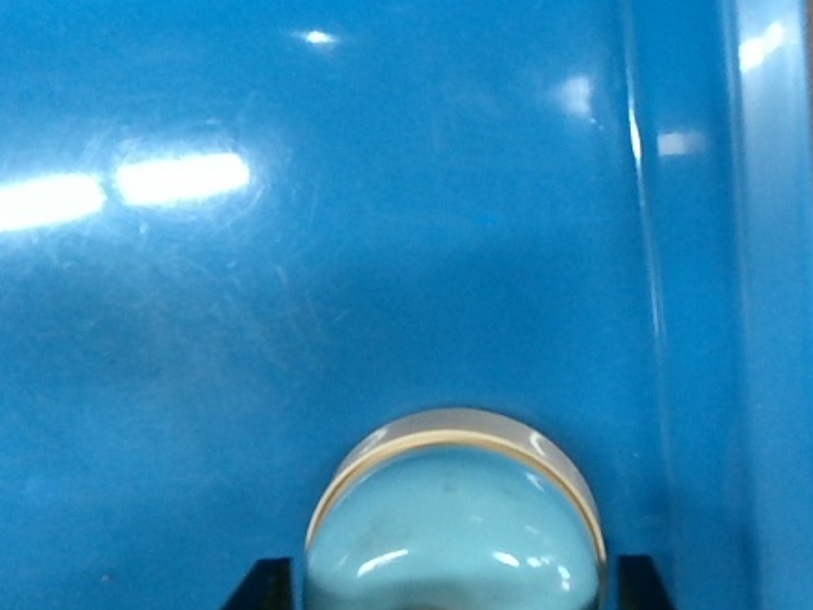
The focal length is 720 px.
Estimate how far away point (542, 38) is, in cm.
14.2
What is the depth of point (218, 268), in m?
0.15
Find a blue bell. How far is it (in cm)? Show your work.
Location: (454, 571)
Edges: (306, 567), (605, 585)
Apparent size = sqrt((605 - 306)**2 + (585 - 567)**2) = 300 px
True size ~ 5.8 cm
Distance = focal length * true size / apparent size = 720 * 5.8 / 300 = 13.9 cm
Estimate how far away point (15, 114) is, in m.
0.15
